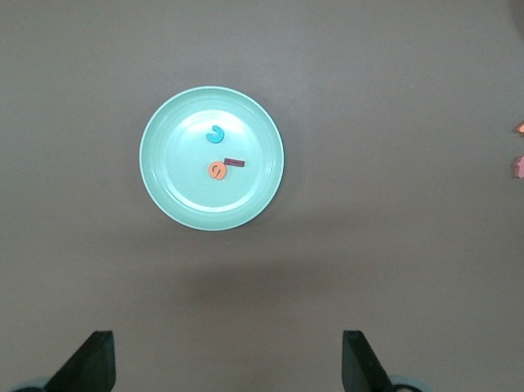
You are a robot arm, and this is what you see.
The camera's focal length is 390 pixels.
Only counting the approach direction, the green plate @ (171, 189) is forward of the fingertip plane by 38 cm.
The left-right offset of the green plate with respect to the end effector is 11 cm to the left.
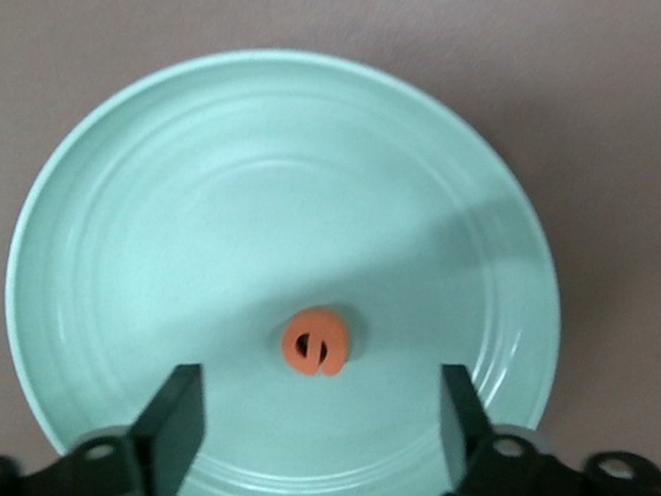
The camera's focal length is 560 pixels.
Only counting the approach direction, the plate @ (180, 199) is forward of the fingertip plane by 5 cm.
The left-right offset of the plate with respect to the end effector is 5 cm to the left.
